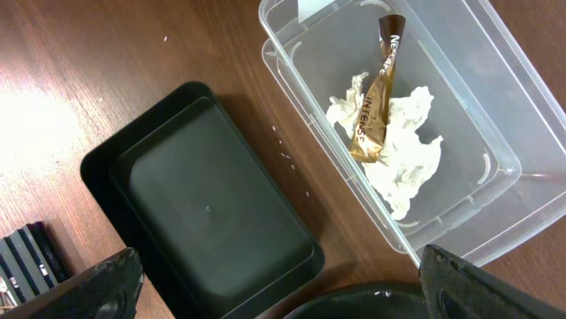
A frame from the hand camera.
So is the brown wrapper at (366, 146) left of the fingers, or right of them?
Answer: right
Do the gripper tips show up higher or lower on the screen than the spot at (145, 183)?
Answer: lower
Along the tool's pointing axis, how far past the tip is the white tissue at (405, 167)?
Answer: 23.1 cm
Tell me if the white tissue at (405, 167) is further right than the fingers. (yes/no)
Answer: yes
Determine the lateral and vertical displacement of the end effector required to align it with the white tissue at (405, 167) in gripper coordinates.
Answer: right: 14.4 cm, down: 8.5 cm
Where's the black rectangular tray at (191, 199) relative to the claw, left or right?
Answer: left
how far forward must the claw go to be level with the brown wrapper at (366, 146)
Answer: 23.6 cm
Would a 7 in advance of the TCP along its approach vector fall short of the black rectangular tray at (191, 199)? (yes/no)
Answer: yes
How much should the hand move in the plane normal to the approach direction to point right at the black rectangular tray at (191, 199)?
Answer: left: 11.9 cm, down: 13.7 cm
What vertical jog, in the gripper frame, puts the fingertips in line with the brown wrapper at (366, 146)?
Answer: down: 6.1 cm
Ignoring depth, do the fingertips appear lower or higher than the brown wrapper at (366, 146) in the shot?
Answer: lower
